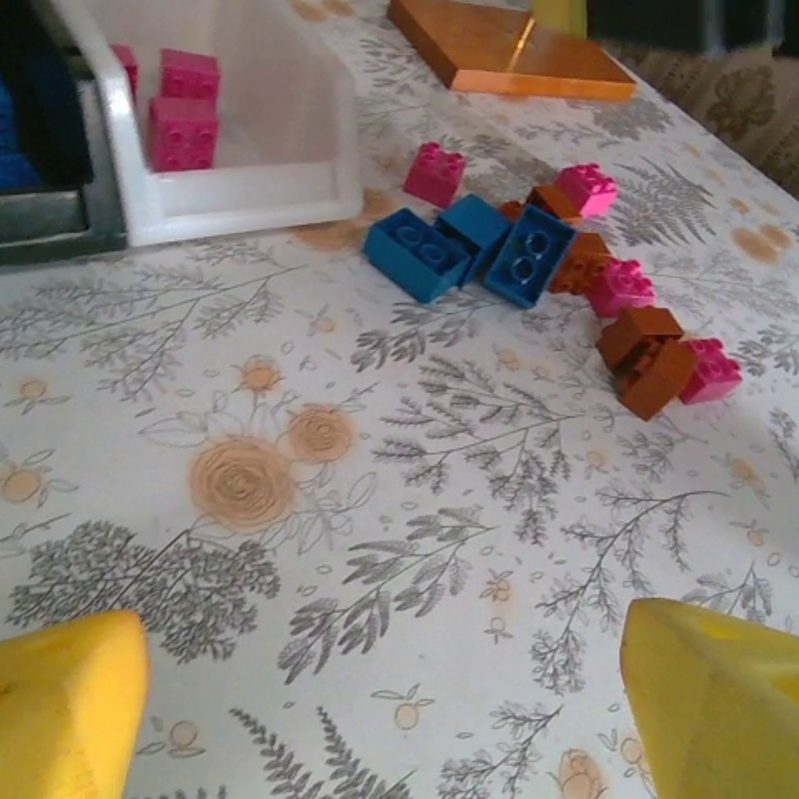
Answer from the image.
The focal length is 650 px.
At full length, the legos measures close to 4.9 centimeters.
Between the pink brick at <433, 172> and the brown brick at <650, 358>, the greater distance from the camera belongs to the pink brick.
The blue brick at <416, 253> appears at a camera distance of 35.1 centimeters.
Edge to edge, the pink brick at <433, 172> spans 3.2 centimeters.
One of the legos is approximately 3.1 centimeters in width.
